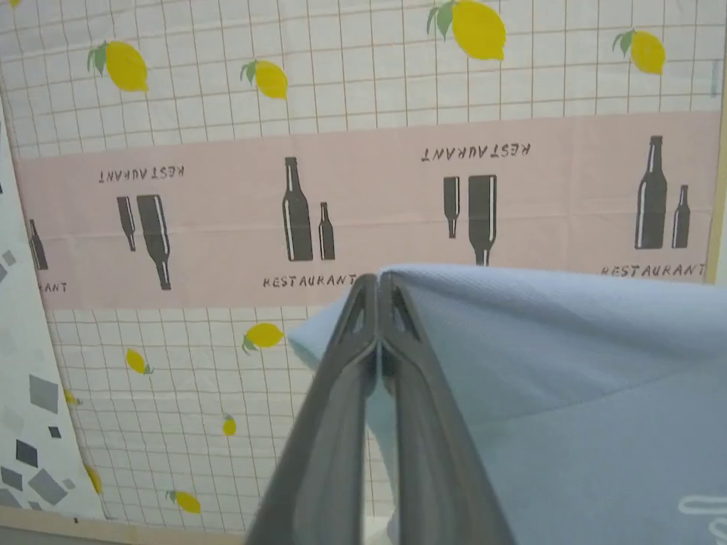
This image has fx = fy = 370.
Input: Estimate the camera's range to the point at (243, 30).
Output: 0.588m
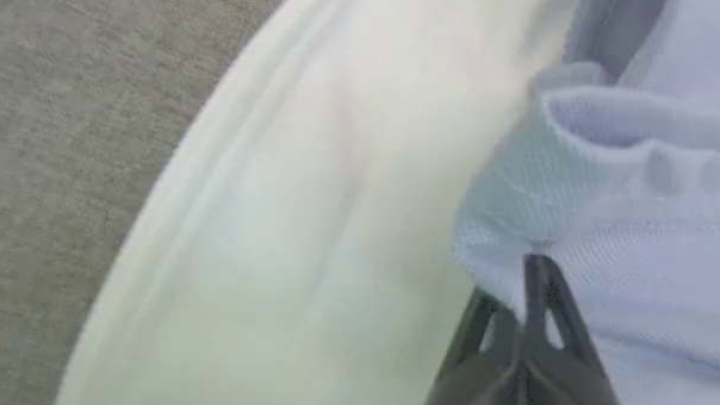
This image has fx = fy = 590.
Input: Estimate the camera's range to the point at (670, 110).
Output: 0.117m
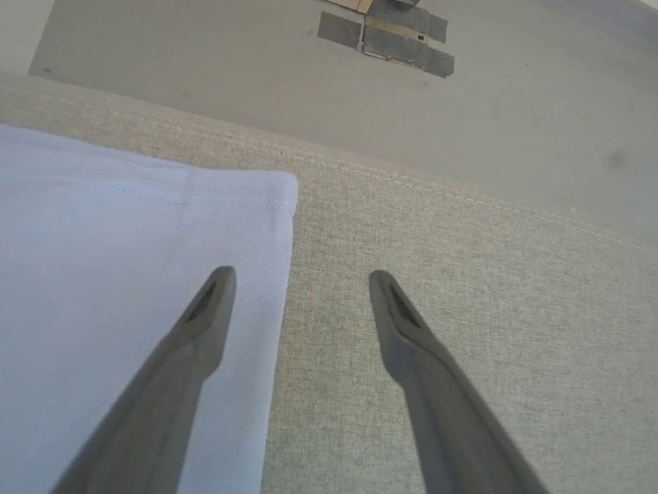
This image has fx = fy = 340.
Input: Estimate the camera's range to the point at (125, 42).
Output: 0.497m
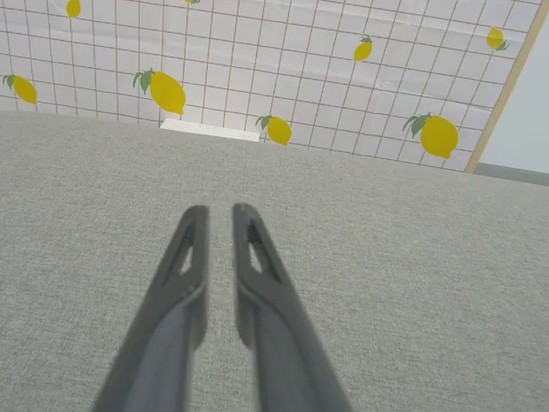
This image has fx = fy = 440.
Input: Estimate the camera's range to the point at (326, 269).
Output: 0.286m
